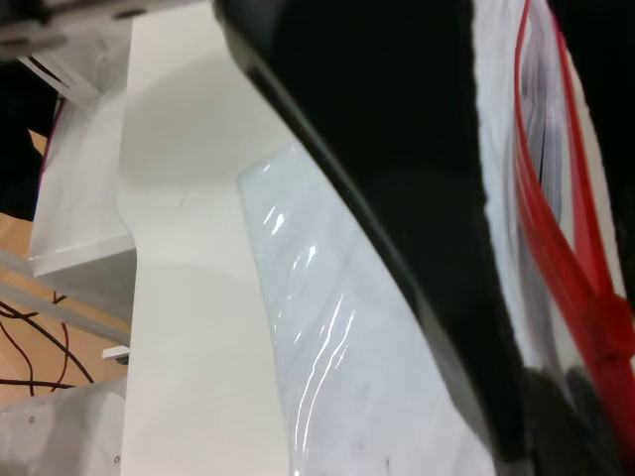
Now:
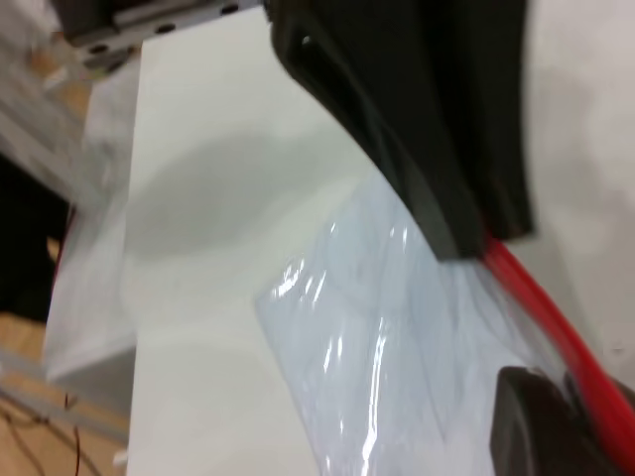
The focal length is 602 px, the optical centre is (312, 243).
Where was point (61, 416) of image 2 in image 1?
[47, 313]
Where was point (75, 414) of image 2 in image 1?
[65, 309]
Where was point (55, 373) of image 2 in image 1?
[43, 270]
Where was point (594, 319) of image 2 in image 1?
out of view
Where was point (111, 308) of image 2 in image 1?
[103, 208]
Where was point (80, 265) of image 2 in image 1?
[70, 158]
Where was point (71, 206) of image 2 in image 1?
[60, 94]
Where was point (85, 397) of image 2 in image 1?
[75, 295]
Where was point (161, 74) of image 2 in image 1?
out of view
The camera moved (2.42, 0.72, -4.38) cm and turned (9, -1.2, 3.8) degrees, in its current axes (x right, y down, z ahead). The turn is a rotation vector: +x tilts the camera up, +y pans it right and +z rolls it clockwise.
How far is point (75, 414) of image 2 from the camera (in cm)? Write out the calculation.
Match in image 1: (65, 309)
Lens distortion: small
Without the rotation = (65, 309) rotated by (-9, 1.2, -3.8) degrees = (80, 423)
Shift in y = 423 - 414 = 9 px, too small to triangulate
Estimated depth ≈ 108.8 cm
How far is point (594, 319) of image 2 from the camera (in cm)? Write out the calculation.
Match in image 1: out of view, so can't triangulate
Estimated depth ≈ 30.5 cm
